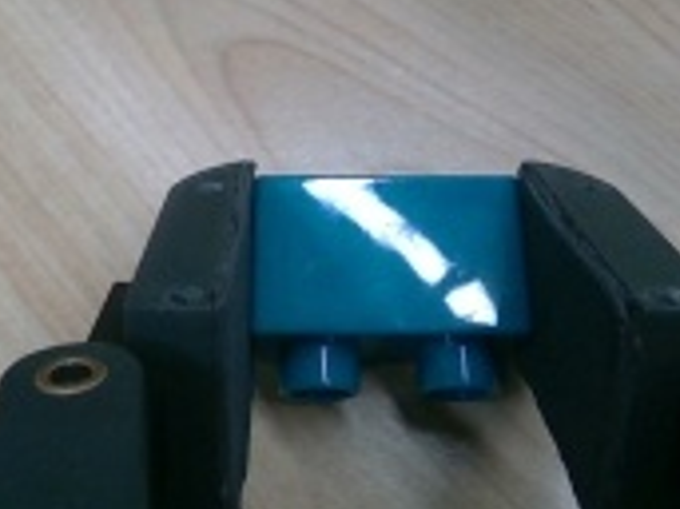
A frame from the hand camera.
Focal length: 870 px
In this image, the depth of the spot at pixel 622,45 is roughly 12.8 centimeters.
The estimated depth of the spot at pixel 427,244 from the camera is 8.9 centimeters.
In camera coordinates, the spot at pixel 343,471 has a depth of 10.6 centimeters.
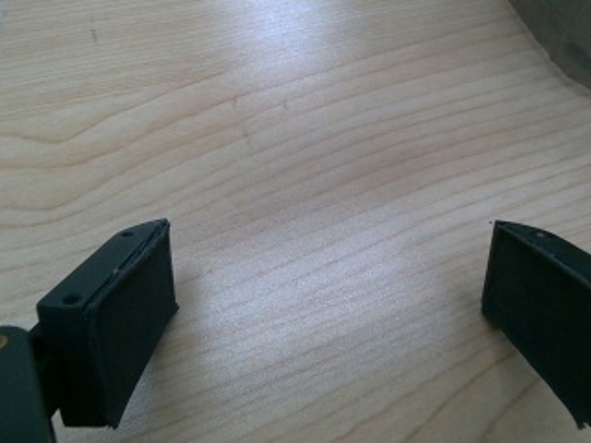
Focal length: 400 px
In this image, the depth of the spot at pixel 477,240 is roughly 11.1 centimeters.
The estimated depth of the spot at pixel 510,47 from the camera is 14.9 centimeters.
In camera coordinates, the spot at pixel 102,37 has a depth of 15.0 centimeters.
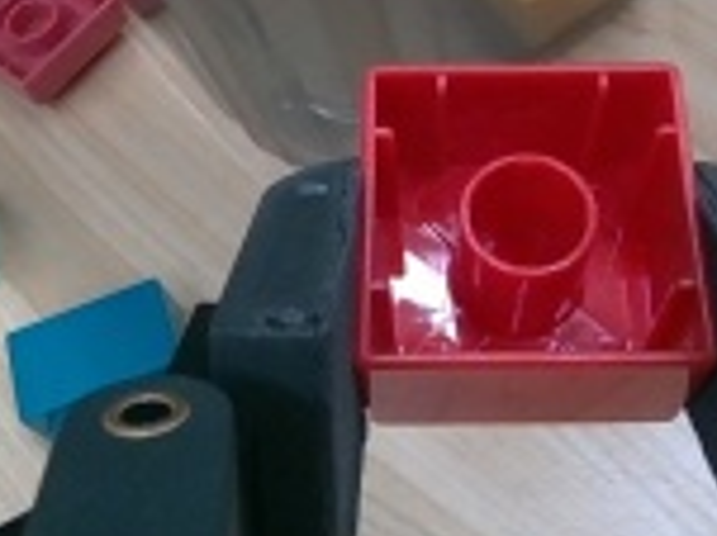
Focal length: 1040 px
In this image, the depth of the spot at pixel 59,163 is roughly 24.4 centimeters.
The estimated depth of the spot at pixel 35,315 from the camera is 22.7 centimeters.
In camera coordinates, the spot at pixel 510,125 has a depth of 10.2 centimeters.
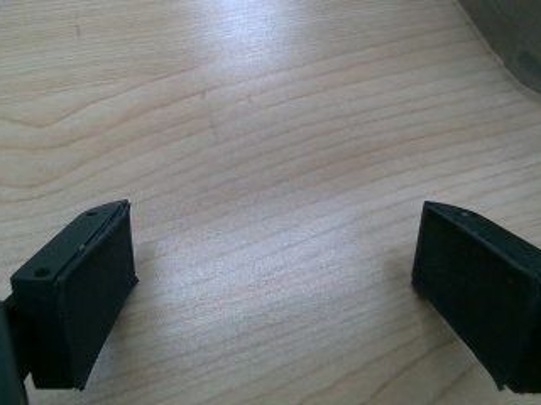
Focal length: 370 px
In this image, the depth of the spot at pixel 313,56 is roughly 14.6 centimeters.
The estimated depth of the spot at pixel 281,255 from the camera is 10.6 centimeters.
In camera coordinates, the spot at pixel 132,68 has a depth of 13.7 centimeters.
